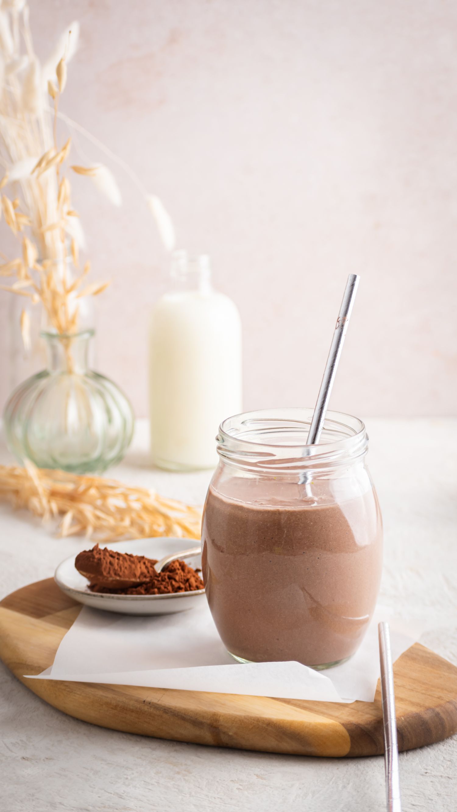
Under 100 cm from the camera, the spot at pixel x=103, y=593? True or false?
true
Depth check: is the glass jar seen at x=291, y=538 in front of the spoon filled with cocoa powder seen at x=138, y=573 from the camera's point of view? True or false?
true
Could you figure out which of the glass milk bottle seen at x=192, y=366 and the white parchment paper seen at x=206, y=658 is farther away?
the glass milk bottle
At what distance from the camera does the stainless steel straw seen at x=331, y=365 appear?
60.6 cm
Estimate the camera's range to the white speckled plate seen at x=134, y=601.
65.3 cm
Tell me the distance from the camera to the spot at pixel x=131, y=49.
117.4 cm
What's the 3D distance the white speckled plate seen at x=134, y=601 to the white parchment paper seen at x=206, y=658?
5.4 cm
